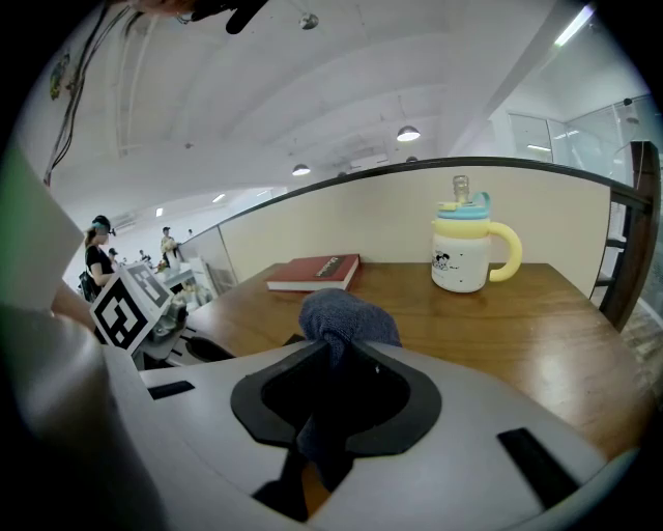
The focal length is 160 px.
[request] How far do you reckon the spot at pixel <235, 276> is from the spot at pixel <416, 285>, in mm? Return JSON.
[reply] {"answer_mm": 1088}
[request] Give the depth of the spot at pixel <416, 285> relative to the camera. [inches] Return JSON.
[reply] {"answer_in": 12.9}
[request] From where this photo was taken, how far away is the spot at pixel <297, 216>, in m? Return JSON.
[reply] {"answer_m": 0.544}
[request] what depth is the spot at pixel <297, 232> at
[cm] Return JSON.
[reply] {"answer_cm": 57.3}
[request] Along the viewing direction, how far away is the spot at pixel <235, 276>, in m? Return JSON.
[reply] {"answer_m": 0.953}
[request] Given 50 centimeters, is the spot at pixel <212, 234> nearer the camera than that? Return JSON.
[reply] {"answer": false}
